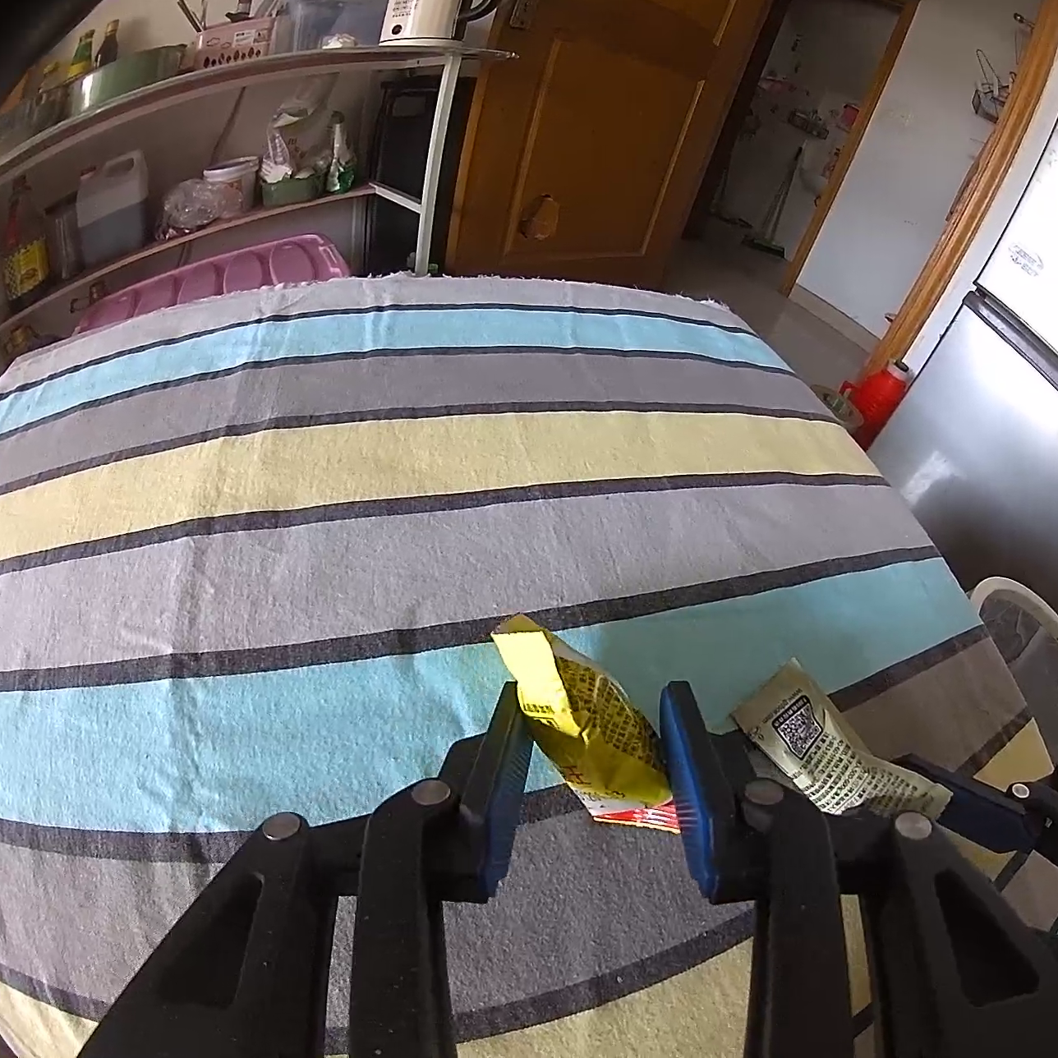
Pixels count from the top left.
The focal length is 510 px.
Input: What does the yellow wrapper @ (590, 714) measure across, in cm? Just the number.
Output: 2.2
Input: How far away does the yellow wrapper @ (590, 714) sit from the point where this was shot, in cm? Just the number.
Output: 10.1
